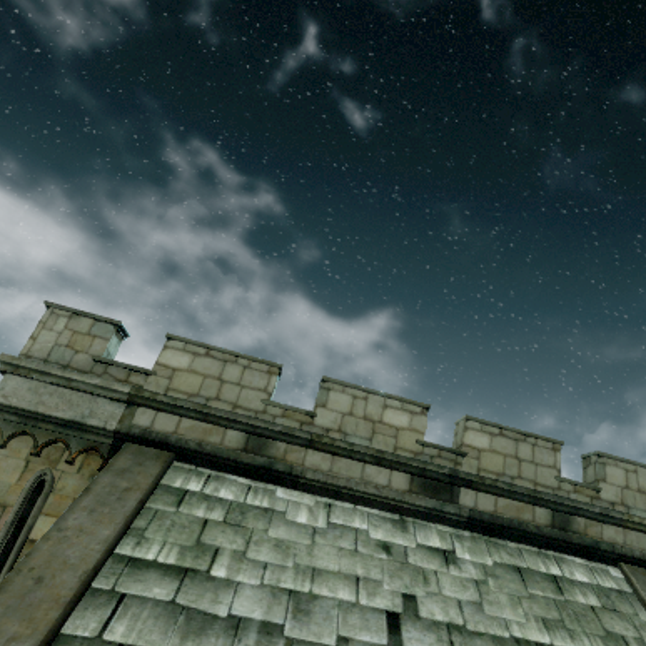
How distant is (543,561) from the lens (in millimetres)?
8975

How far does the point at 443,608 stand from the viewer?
733cm

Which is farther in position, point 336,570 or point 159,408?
point 159,408

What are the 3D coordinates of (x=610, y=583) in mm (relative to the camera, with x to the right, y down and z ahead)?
(5274, 4820, 8774)

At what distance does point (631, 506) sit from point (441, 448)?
420cm

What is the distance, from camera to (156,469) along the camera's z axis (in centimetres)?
885

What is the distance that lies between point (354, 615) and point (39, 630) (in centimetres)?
365

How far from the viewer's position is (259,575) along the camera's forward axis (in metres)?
7.24

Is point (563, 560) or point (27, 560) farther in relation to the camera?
point (563, 560)

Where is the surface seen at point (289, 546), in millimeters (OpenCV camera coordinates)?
(-488, 3446, 7928)

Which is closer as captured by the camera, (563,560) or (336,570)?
(336,570)

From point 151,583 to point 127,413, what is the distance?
352 cm

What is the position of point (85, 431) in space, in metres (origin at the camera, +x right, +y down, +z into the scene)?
(-3.92, 1.91, 9.44)

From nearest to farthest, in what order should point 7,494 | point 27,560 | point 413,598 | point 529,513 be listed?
point 27,560
point 413,598
point 7,494
point 529,513

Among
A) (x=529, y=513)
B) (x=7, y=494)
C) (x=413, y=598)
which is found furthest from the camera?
(x=529, y=513)

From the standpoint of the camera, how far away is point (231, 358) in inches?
411

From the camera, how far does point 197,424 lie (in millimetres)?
9622

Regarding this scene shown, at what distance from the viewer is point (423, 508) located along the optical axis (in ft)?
30.7

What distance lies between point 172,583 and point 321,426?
3.90 meters

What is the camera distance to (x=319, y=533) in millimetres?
8383

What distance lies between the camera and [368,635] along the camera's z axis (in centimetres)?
659

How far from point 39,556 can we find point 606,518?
9506 millimetres

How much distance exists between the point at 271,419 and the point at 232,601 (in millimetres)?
3631
